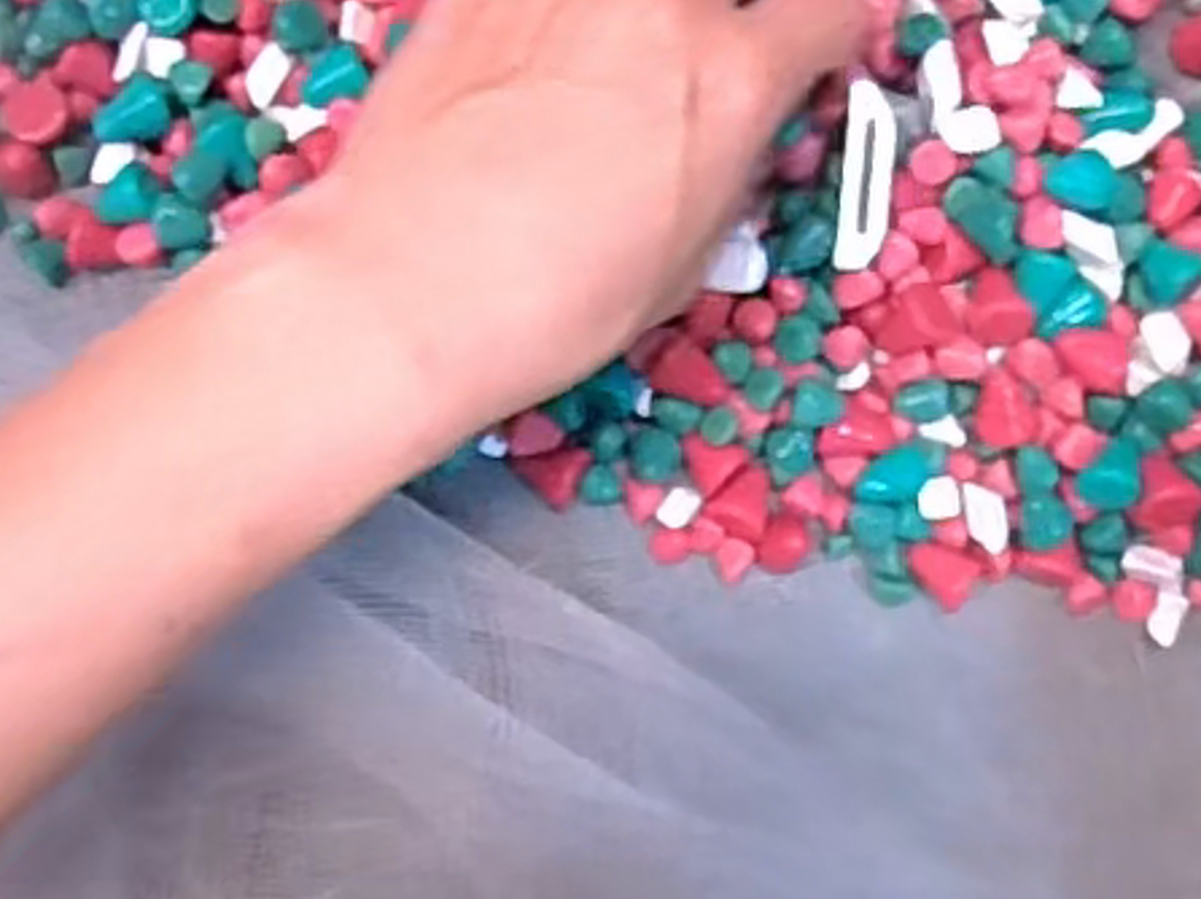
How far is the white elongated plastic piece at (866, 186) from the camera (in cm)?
33.9
